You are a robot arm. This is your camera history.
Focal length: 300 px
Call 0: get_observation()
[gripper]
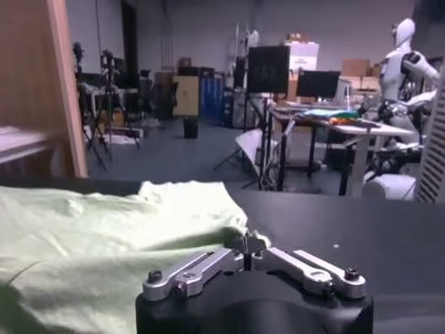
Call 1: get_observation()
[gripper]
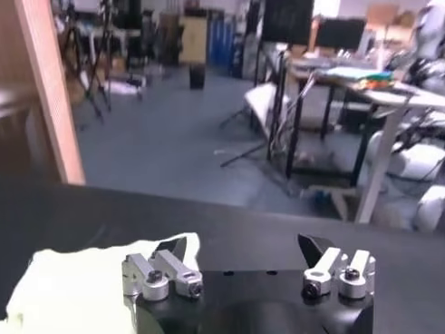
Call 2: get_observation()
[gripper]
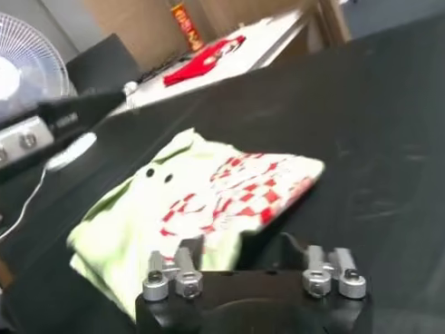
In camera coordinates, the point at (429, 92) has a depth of 0.3 m.
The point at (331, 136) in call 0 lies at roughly 3.8 m from the camera.
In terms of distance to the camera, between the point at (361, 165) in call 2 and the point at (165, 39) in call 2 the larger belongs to the point at (165, 39) in call 2.
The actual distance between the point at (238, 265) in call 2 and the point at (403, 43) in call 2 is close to 0.4 m.
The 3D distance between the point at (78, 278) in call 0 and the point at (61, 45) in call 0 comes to 1.0 m.
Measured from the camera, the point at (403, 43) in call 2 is 0.4 m away.
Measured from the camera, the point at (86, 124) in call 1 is 3.0 m away.
